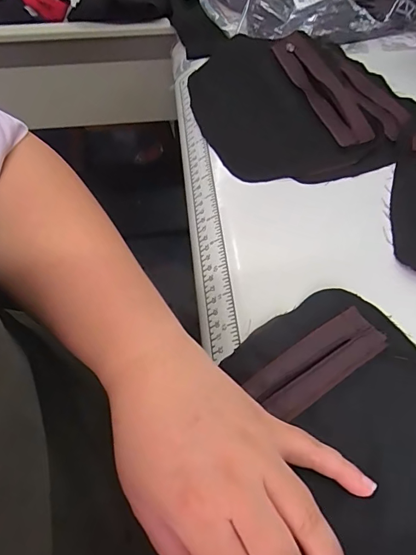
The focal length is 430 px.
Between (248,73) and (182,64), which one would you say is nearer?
(248,73)

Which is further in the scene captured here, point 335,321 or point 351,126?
point 351,126

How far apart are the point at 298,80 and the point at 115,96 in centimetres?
28.8

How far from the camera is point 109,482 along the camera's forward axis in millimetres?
299

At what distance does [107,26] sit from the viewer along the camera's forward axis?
50.6 centimetres

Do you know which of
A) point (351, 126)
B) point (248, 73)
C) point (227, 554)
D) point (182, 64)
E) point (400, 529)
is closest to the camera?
point (227, 554)

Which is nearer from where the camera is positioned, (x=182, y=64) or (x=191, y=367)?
(x=191, y=367)

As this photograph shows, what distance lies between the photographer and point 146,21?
507mm

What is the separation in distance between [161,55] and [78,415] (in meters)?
0.446

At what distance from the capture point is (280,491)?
0.210 meters

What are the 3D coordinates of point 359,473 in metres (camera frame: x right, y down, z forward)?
(0.082, 0.106, 0.235)

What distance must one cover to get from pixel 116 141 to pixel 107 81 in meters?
1.129

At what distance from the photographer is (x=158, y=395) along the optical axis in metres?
0.225

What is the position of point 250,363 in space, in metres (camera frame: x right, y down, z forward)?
(0.028, 0.055, 0.279)

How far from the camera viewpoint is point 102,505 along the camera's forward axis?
0.940 feet

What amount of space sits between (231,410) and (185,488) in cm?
4.4

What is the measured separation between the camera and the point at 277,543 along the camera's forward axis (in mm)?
197

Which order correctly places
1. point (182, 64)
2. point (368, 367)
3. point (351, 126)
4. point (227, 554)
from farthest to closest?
1. point (182, 64)
2. point (351, 126)
3. point (368, 367)
4. point (227, 554)

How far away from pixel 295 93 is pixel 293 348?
279mm

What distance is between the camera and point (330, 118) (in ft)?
1.303

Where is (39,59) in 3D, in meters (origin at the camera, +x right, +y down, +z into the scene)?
(-0.221, -0.286, 0.556)

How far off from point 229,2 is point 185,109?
165 millimetres

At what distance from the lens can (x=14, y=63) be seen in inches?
21.93
